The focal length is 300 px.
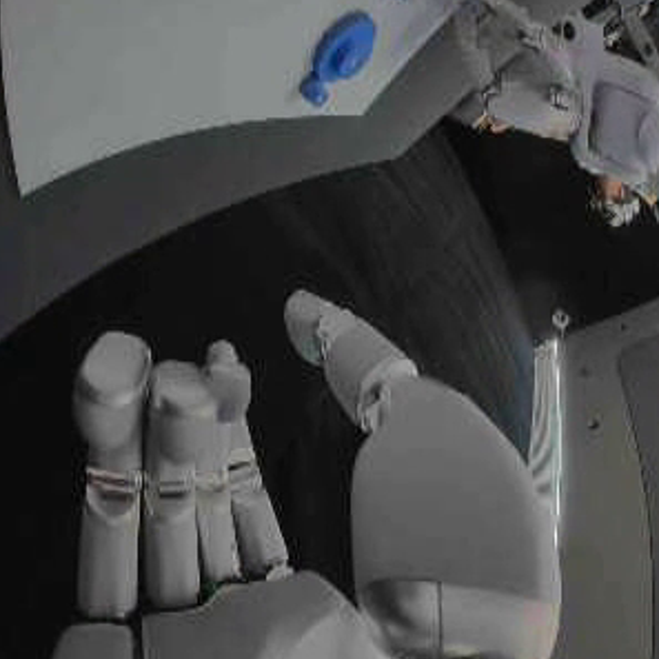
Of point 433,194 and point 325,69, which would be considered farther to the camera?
point 433,194

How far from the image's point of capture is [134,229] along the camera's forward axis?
0.241 m

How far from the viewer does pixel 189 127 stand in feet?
0.627

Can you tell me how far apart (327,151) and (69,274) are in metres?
0.374

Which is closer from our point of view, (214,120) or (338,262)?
(214,120)

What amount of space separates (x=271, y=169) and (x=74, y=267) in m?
0.251

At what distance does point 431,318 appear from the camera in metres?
1.320

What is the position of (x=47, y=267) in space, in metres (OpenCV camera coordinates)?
(-0.216, -0.052, 0.169)

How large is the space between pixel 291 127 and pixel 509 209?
3.398 m

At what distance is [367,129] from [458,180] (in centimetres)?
264.7

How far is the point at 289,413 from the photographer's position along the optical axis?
0.607m

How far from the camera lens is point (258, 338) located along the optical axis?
61.8 centimetres

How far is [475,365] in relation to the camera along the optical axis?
161.1cm

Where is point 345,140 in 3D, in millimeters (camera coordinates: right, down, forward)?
(29, -243, 458)

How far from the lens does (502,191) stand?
2.892 m

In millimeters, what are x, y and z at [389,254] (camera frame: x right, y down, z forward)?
(240, -246, 1200)

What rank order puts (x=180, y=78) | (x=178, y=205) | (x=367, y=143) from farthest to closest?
(x=367, y=143)
(x=178, y=205)
(x=180, y=78)

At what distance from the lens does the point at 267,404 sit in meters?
0.576

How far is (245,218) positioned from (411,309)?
2.417 ft

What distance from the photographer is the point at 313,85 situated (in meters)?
0.237

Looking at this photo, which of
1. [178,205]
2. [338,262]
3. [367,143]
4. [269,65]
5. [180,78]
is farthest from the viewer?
[338,262]

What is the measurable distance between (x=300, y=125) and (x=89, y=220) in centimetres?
23.7

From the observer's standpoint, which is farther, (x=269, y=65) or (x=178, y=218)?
(x=178, y=218)
